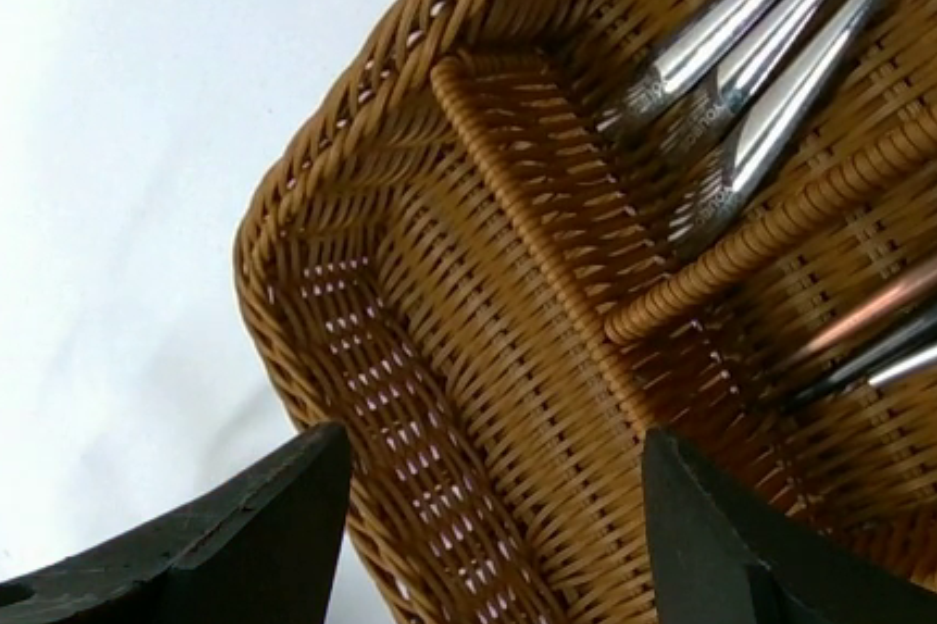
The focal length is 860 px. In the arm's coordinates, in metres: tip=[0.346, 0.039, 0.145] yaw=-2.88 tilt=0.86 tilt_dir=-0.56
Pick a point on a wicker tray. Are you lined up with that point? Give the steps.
Wicker tray: at (355, 253)
Going straight down, the gripper lands at: (778, 307)
Error right in the image ≈ -0.156 m
Error up in the image ≈ -0.001 m
Image right, in the arm's axes = (cos(yaw), sin(yaw)) = (cos(-2.88), sin(-2.88)) = (-0.966, -0.259)
Image up, in the arm's axes = (-sin(yaw), cos(yaw)) = (0.259, -0.966)
Move = error right × image right + error up × image up = -0.156 × (-0.966, -0.259) + (-0.001) × (0.259, -0.966) = (0.150, 0.041) m
New position = tip + move = (0.346, 0.039) + (0.150, 0.041) = (0.496, 0.080) m
Length of the move = √(0.150² + 0.041²) = 0.156 m
Lined up (within 0.02 m)? 0.156 ≥ 0.02, so no
